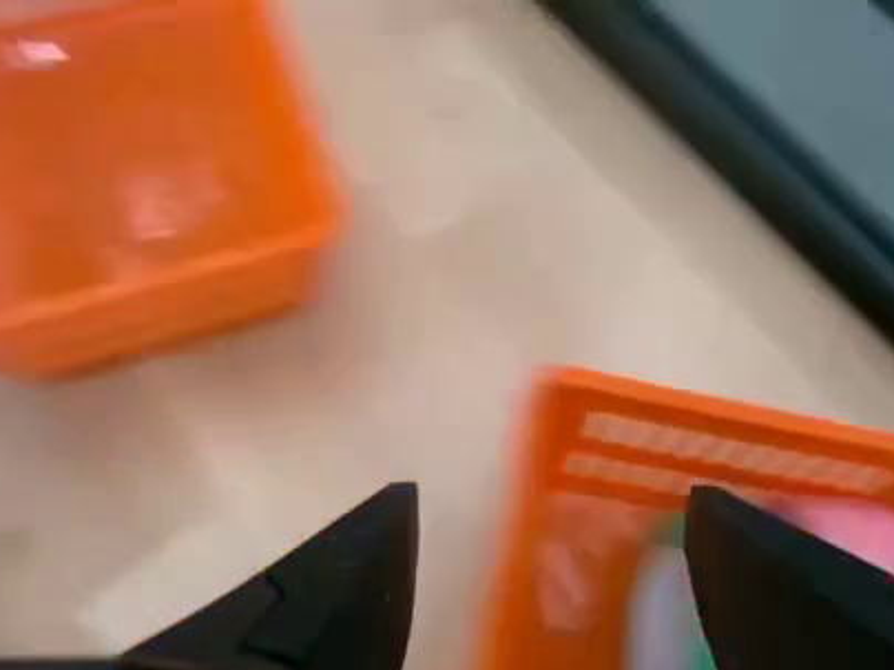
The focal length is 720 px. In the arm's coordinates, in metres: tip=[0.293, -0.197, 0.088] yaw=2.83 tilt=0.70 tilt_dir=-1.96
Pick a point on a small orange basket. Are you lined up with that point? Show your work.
Small orange basket: pixel (80, 191)
Going straight down, the gripper lands at: (528, 555)
Gap right in the picture ≈ -0.138 m
Gap up in the picture ≈ 0.118 m
Picture right, in the arm's axes = (cos(yaw), sin(yaw)) = (cos(2.83), sin(2.83)) = (-0.952, 0.307)
Picture up, in the arm's axes = (-sin(yaw), cos(yaw)) = (-0.307, -0.952)
Move = gap right × picture right + gap up × picture up = -0.138 × (-0.952, 0.307) + 0.118 × (-0.307, -0.952) = (0.095, -0.155) m
New position = tip + move = (0.293, -0.197) + (0.095, -0.155) = (0.388, -0.352) m
Length of the move = √(0.095² + (-0.155)²) = 0.182 m
Lined up (within 0.02 m)? 0.182 ≥ 0.02, so no
